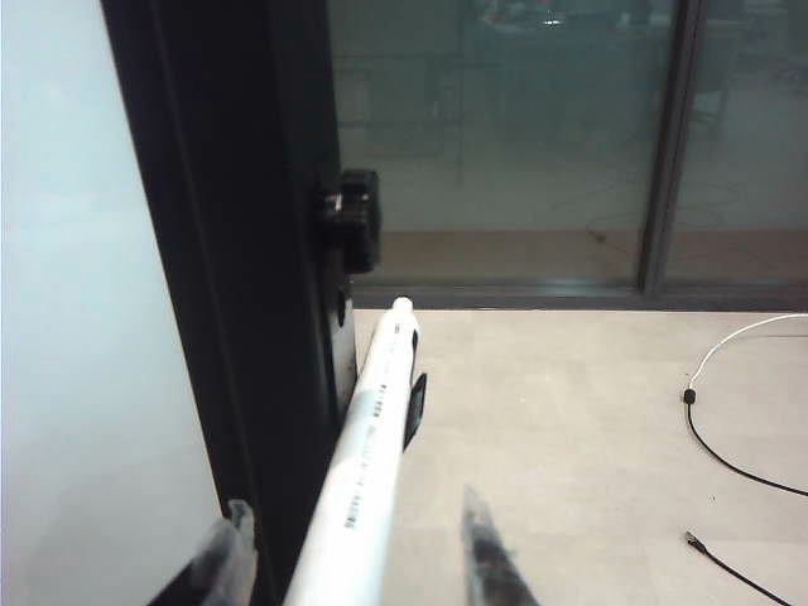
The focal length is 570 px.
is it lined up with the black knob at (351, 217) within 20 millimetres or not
Nope.
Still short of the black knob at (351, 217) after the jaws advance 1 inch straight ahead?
Yep.
